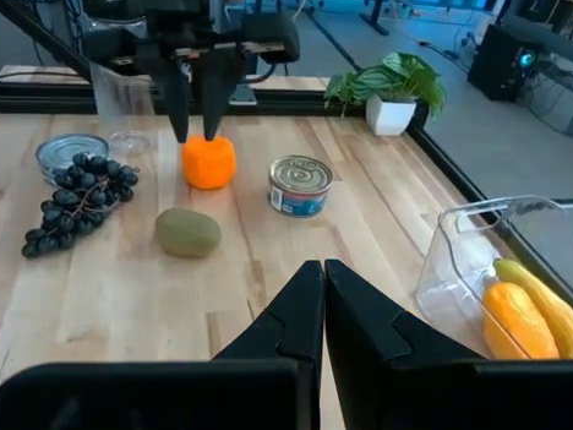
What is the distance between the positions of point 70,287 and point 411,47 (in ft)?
14.410

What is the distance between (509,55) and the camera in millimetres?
3089

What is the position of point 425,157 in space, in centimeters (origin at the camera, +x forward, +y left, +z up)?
(68.9, -24.2, 10.0)

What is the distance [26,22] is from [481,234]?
69.2 cm

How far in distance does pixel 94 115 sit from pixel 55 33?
12.7 centimetres

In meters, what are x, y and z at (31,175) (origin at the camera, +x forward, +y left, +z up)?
(0.514, 0.328, 0.050)

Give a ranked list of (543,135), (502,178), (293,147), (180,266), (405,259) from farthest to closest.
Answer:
(543,135), (502,178), (293,147), (405,259), (180,266)

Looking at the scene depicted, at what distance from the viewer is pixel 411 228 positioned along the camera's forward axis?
0.535 m

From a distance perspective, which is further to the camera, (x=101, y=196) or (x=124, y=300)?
(x=101, y=196)

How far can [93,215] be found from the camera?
44.7 centimetres

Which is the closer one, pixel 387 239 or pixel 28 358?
pixel 28 358

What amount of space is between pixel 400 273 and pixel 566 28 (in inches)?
143.65

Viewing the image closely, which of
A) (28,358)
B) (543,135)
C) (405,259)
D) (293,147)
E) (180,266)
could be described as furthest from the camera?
(543,135)

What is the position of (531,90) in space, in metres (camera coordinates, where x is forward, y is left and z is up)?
(3.248, -2.045, 1.039)

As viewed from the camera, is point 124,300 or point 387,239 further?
point 387,239

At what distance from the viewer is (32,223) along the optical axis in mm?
451

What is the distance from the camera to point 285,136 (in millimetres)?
678

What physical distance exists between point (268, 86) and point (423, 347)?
0.802 metres

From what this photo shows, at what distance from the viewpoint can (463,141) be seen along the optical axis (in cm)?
263.5

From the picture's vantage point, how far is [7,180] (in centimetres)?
50.0

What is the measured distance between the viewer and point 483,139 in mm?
2704

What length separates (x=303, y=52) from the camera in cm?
354.8

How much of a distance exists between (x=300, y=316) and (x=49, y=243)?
418mm
